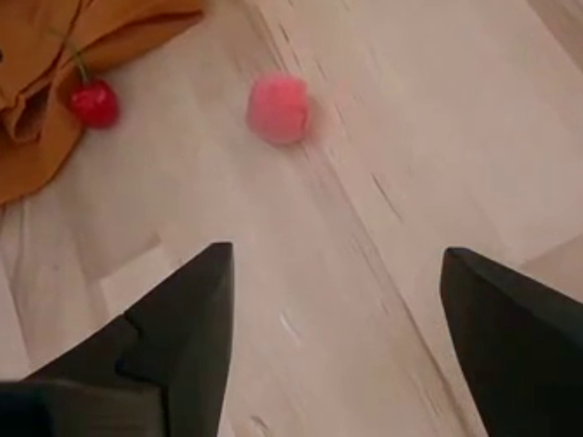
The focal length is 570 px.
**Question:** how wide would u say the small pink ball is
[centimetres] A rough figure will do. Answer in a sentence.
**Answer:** Side to side, the width of the small pink ball is about 3 centimetres.

